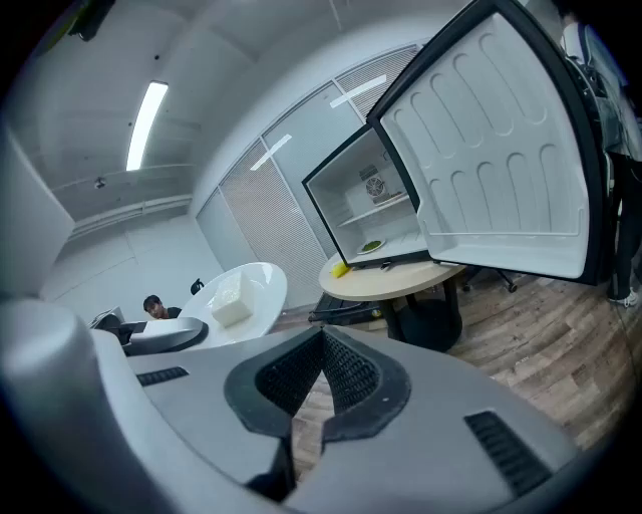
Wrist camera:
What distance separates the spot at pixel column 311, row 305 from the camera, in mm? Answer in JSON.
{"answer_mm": 2217}

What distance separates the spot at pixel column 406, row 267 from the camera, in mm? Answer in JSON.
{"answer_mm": 487}

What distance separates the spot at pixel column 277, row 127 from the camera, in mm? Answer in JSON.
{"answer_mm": 1487}

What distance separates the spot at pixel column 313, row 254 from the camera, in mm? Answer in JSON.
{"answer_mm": 1923}

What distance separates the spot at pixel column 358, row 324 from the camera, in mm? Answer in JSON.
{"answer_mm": 1287}

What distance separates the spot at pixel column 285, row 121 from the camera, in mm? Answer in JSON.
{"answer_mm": 1434}

